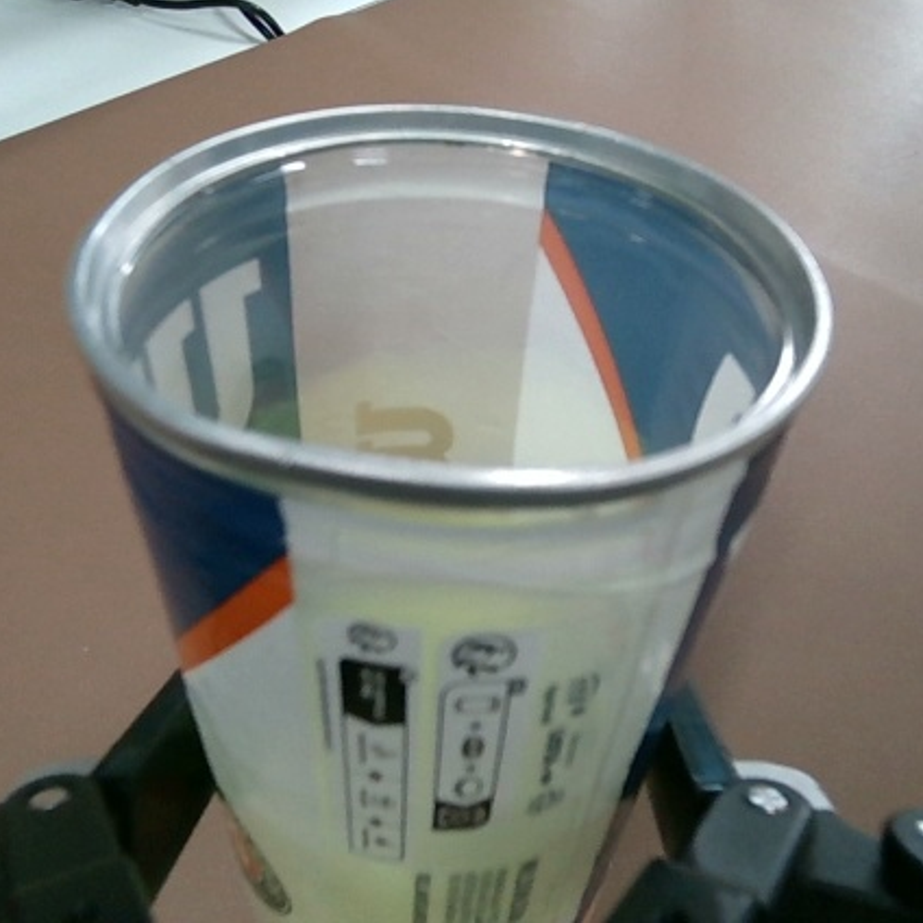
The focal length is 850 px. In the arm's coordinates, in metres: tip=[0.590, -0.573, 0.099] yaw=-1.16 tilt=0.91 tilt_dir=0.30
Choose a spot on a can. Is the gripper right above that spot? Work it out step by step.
Can: pixel (456, 512)
Where the gripper would land: (402, 894)
Offset right in the picture ≈ -0.004 m
Offset up in the picture ≈ -0.025 m (measured in the arm's xy plane; from this camera angle, the point appears above the landing spot)
Picture right, in the arm's axes = (cos(yaw), sin(yaw)) = (cos(-1.16), sin(-1.16)) = (0.399, -0.917)
Picture up, in the arm's axes = (-sin(yaw), cos(yaw)) = (0.917, 0.399)
Move = offset right · picture right + offset up · picture up = -0.004 · (0.399, -0.917) + (-0.025) · (0.917, 0.399) = (-0.025, -0.006) m
New position = tip + move = (0.590, -0.573) + (-0.025, -0.006) = (0.565, -0.579) m
Distance to move = √((-0.025)² + (-0.006)²) = 0.026 m
Lined up (within 0.02 m)? 0.026 ≥ 0.02, so no
